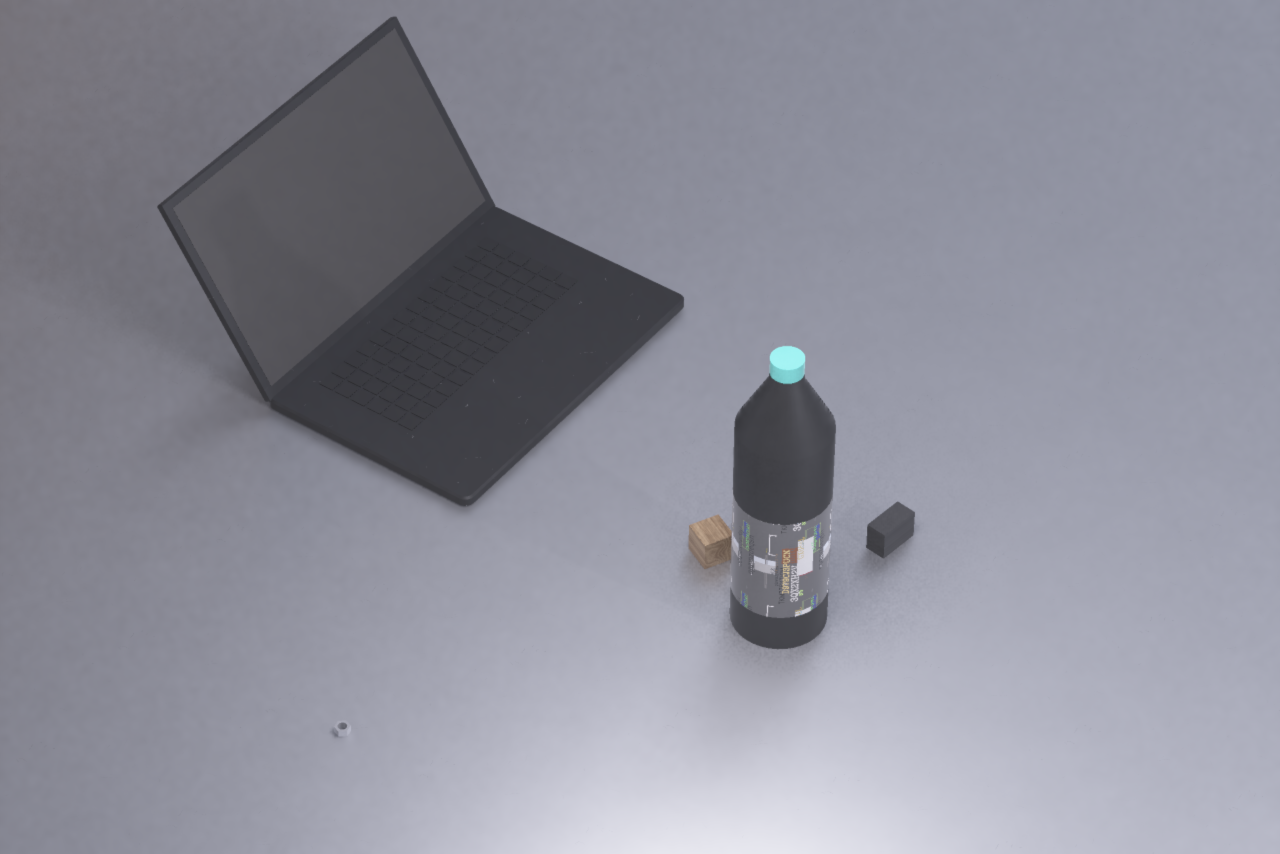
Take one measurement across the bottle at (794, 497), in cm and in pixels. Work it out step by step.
Physical size ≈ 8.7 cm
Endpoints: (732, 496), (832, 499)
Apparent size = √((832 − 732)² + (499 − 496)²) = 100 px
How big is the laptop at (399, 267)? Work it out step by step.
Physical size ≈ 40.2 cm
Endpoints: (263, 121), (550, 430)
Apparent size = √((550 − 263)² + (430 − 121)²) = 422 px
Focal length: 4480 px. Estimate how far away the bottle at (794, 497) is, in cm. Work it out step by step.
Distance = focal length × physical size / apparent size = 4480 × 8.7 / 100 = 389.8 cm
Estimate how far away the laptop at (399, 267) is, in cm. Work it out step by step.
Distance = focal length × physical size / apparent size = 4480 × 40.2 / 422 = 426.8 cm
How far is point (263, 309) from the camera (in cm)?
422.7
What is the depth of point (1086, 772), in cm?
389.9
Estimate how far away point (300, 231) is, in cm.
426.3
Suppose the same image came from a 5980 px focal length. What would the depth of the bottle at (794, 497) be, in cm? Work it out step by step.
Distance = focal length × physical size / apparent size = 5980 × 8.7 / 100 = 520.3 cm
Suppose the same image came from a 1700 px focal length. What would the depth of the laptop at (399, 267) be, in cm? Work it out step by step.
Distance = focal length × physical size / apparent size = 1700 × 40.2 / 422 = 161.9 cm
